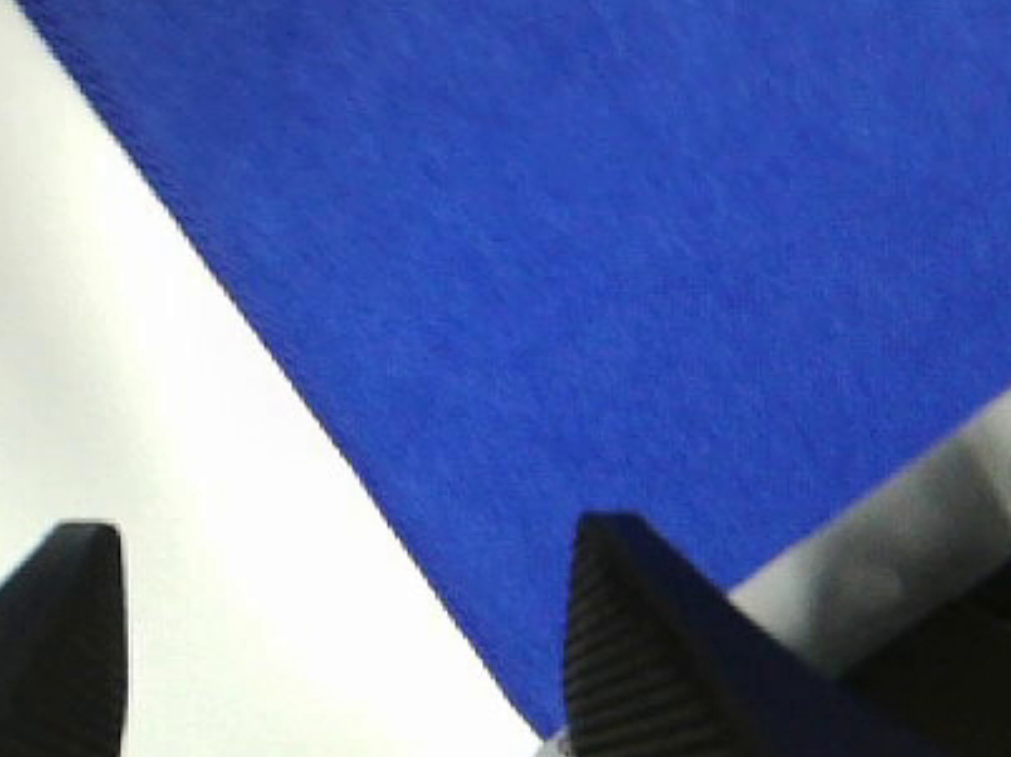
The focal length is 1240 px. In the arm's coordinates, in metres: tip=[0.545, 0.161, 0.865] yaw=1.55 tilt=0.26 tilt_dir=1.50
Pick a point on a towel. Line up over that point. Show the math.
Towel: pixel (622, 111)
Spot straight below the gripper: (160, 199)
Gap right in the picture ≈ 0.096 m
Gap up in the picture ≈ 0.013 m
Picture right, in the arm's axes = (cos(yaw), sin(yaw)) = (cos(1.55), sin(1.55)) = (0.021, 1.000)
Picture up, in the arm's axes = (-sin(yaw), cos(yaw)) = (-1.000, 0.021)
Move = gap right × picture right + gap up × picture up = 0.096 × (0.021, 1.000) + 0.013 × (-1.000, 0.021) = (-0.011, 0.096) m
New position = tip + move = (0.545, 0.161) + (-0.011, 0.096) = (0.534, 0.257) m
Length of the move = √((-0.011)² + 0.096²) = 0.097 m
Already lined up (within 0.02 m)? 0.097 ≥ 0.02, so no
